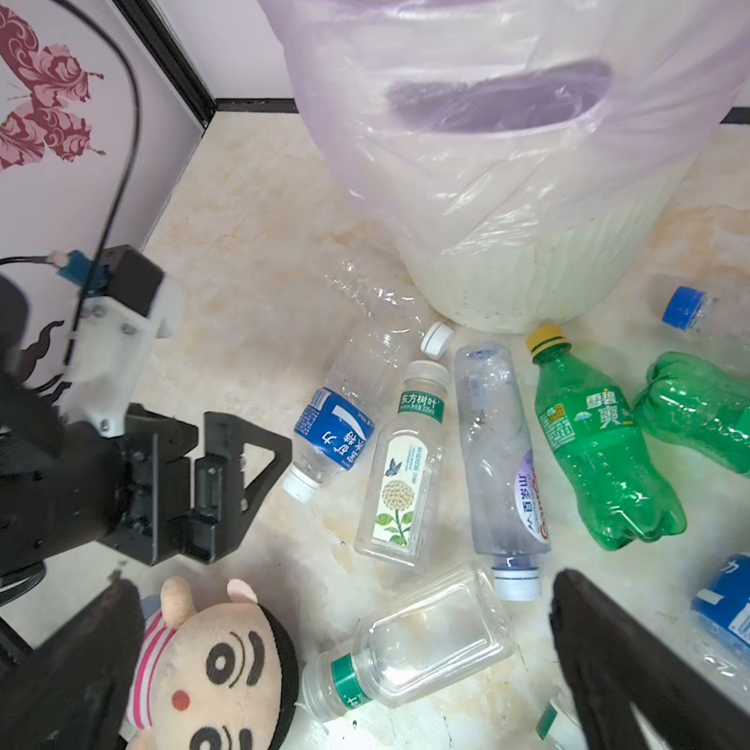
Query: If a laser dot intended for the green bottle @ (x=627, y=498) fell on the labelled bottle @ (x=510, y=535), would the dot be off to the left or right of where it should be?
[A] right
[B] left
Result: [B] left
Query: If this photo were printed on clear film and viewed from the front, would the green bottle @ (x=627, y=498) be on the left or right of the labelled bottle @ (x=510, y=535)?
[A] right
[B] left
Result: [A] right
